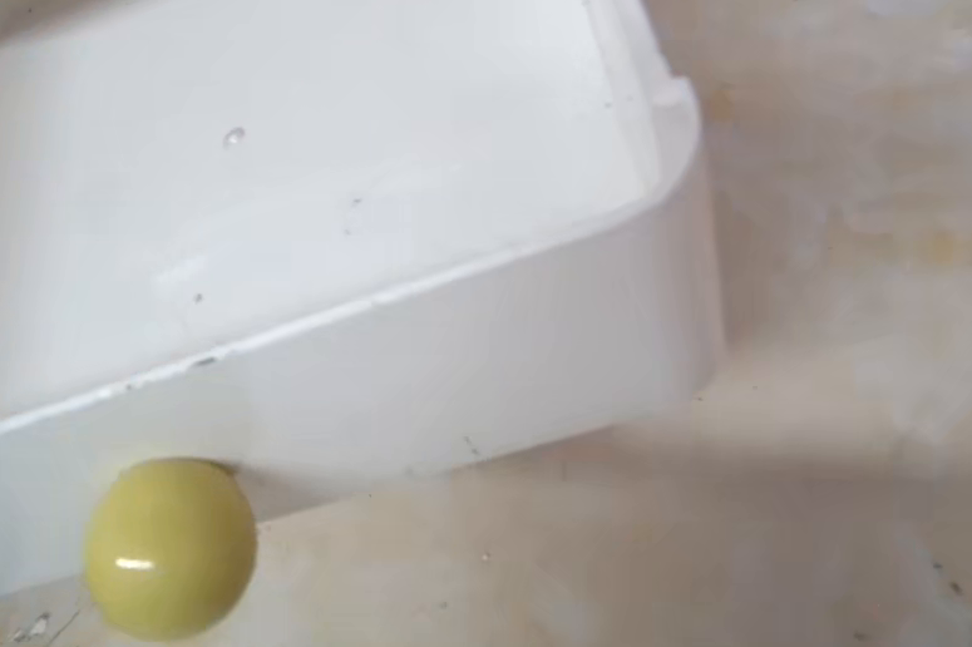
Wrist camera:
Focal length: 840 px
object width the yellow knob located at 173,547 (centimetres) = 2.8
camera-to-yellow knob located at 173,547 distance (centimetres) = 13.7
